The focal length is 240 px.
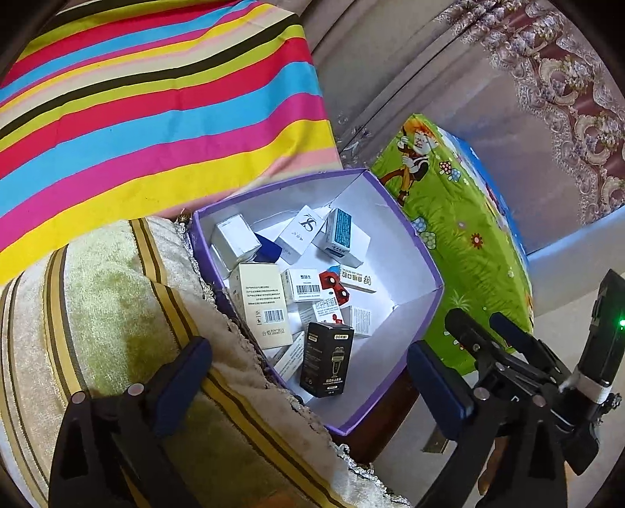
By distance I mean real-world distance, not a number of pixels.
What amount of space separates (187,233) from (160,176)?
0.228ft

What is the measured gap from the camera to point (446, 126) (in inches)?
27.77

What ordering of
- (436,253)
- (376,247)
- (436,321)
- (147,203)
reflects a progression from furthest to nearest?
(436,321)
(436,253)
(376,247)
(147,203)

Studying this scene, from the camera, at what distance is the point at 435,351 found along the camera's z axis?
2.207 ft

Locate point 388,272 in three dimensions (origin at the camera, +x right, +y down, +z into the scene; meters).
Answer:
(0.146, 0.007, 0.421)

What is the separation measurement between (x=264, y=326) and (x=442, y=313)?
1.943ft

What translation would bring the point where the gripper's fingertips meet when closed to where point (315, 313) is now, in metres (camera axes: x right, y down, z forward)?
(0.009, 0.021, 0.166)

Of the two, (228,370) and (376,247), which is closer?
(228,370)

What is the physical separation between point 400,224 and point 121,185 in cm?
38.7

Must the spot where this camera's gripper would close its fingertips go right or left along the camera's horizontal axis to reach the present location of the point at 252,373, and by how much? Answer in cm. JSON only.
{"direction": "left", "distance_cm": 2.9}

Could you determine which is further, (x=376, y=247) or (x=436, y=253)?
(x=436, y=253)

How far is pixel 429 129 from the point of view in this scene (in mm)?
480

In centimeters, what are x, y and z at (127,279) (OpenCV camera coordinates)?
(-9.3, 0.5, 9.8)

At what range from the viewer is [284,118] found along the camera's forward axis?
0.248 meters

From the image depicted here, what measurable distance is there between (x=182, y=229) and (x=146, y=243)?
5.6 centimetres

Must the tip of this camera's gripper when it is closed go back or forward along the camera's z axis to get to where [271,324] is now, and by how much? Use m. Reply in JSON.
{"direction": "forward", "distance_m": 0.109}

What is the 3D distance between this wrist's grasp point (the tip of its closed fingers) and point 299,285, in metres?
0.135

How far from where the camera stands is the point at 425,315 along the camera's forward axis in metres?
0.313

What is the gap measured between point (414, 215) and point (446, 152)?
0.197 metres

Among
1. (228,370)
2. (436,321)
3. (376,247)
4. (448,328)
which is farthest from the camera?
(436,321)

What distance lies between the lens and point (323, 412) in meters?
0.232

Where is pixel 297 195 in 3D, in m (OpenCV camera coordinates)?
(-0.014, -0.099, 0.315)

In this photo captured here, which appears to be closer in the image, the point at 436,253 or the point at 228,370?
the point at 228,370

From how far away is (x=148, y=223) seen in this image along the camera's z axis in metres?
0.150

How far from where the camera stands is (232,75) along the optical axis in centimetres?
26.7

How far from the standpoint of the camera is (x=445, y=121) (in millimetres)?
681

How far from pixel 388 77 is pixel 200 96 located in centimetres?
81.2
